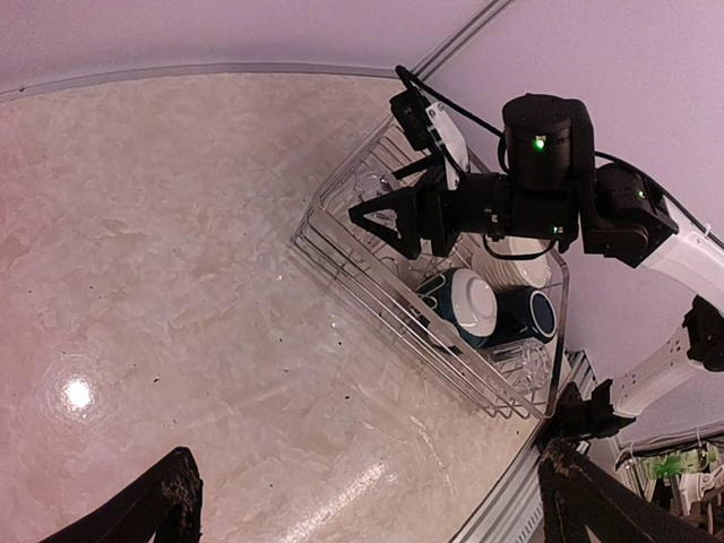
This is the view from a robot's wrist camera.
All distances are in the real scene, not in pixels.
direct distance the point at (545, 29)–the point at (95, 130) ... 788 millimetres
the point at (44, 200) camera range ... 303 millimetres
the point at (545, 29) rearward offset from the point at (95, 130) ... 278 millimetres
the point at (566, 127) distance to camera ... 251 millimetres
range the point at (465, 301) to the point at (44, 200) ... 480 millimetres
